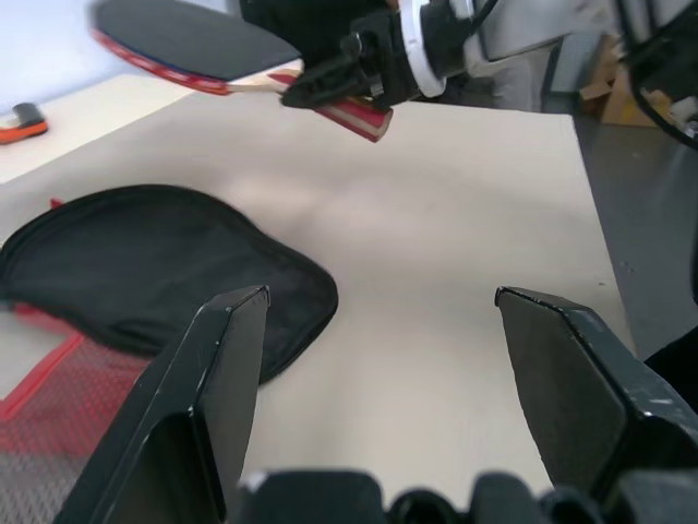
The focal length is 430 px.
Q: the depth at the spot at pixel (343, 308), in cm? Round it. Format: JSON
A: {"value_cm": 29}
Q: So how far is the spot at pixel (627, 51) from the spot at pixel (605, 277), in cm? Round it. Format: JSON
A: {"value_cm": 17}
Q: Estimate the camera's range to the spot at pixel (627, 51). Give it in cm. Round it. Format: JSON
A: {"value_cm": 22}
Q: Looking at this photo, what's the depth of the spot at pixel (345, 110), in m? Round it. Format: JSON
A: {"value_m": 0.30}
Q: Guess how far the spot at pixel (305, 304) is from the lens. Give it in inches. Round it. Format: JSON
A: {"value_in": 11}
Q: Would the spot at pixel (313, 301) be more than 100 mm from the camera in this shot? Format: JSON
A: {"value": true}
